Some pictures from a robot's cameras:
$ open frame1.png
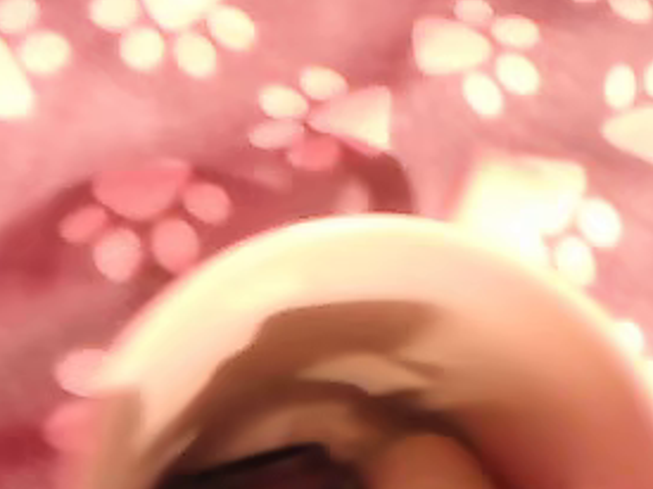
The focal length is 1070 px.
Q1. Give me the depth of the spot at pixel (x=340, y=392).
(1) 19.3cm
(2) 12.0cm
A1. 1

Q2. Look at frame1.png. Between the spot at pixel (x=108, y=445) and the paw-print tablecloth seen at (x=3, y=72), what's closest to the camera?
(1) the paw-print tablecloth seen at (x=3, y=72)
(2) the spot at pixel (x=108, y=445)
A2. 2

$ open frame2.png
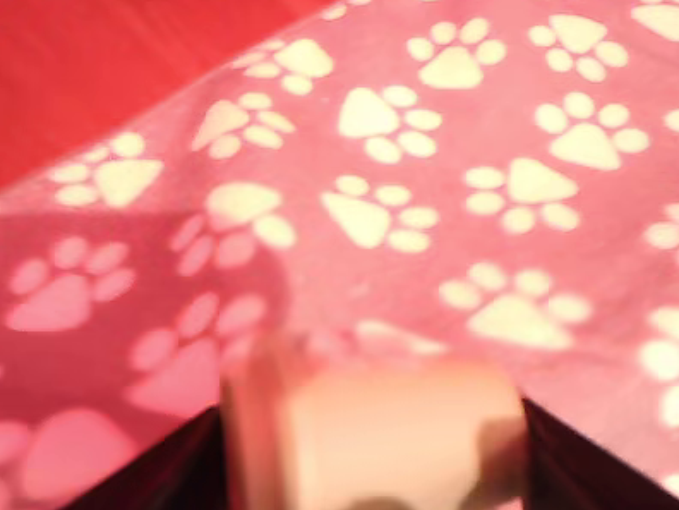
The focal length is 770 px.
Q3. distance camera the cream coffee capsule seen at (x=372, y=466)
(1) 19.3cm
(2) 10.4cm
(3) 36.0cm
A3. 2

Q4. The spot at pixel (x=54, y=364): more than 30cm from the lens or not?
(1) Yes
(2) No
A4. 2

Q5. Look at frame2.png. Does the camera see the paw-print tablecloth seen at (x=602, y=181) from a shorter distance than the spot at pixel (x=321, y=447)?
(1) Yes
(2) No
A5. 2

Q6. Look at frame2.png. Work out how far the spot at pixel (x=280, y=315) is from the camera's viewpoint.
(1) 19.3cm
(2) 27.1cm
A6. 1

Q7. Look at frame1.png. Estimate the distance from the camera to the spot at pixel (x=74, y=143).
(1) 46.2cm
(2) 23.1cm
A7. 2

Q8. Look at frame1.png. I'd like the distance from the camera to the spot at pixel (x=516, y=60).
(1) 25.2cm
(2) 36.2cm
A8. 1

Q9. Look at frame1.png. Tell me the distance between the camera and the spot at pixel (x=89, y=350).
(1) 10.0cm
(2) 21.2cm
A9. 2

